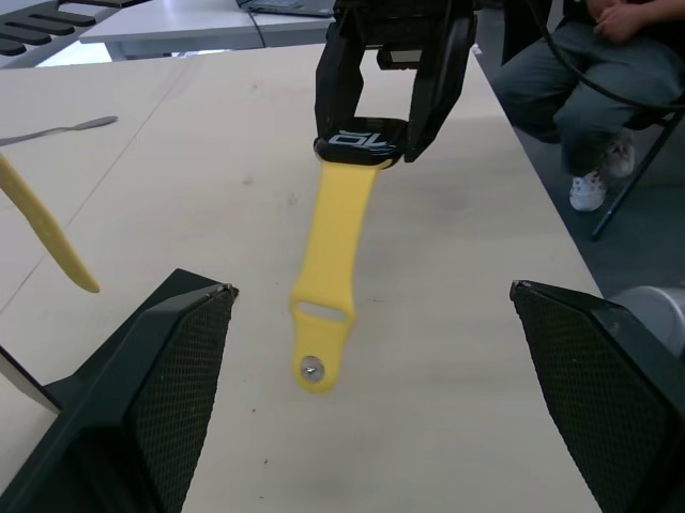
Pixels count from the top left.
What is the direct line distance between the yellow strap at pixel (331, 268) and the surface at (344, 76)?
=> 9.7 cm
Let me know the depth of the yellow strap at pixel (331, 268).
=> 15.5 cm
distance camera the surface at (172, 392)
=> 6.8 cm
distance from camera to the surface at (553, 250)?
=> 28.4 cm
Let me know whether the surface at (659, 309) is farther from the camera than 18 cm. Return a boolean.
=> True
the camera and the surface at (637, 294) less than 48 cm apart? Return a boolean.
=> True
